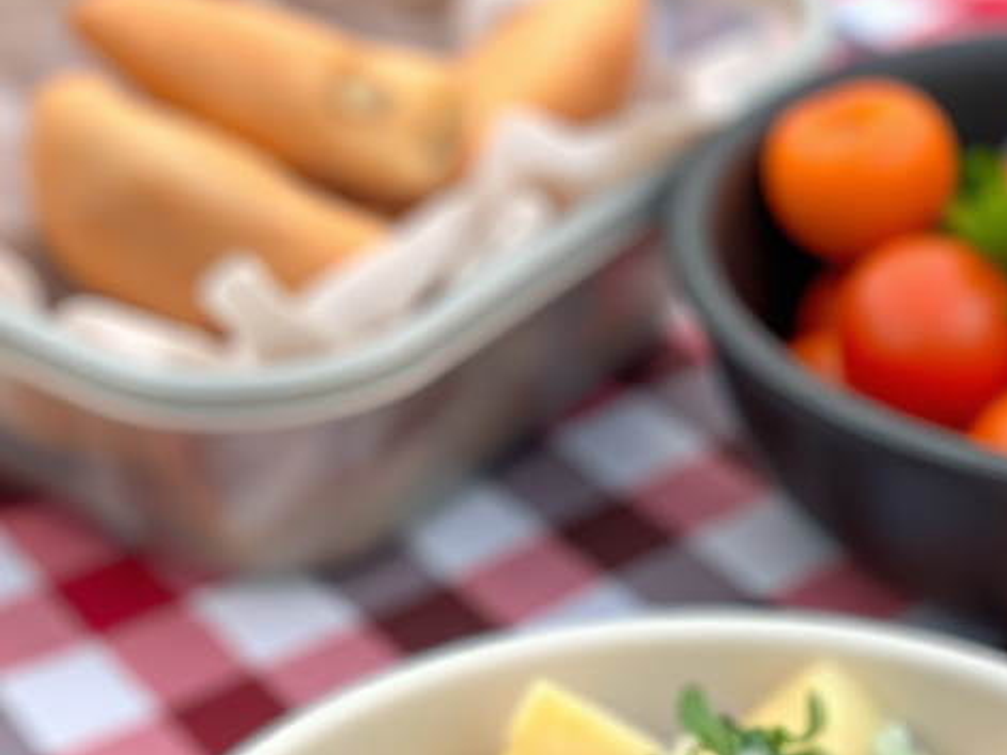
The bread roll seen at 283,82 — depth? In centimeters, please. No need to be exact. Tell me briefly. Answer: The depth of the bread roll seen at 283,82 is 90 centimeters.
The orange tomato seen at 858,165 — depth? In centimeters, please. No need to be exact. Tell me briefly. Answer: The depth of the orange tomato seen at 858,165 is 82 centimeters.
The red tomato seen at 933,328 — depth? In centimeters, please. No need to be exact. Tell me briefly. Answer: The depth of the red tomato seen at 933,328 is 78 centimeters.
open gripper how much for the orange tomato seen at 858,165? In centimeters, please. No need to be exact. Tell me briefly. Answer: To fit around the orange tomato seen at 858,165, the fingers should spread 6 centimeters.
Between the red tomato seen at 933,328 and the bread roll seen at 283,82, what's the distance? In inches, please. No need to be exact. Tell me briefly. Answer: Straight-line distance, the red tomato seen at 933,328 to the bread roll seen at 283,82: 9 inches.
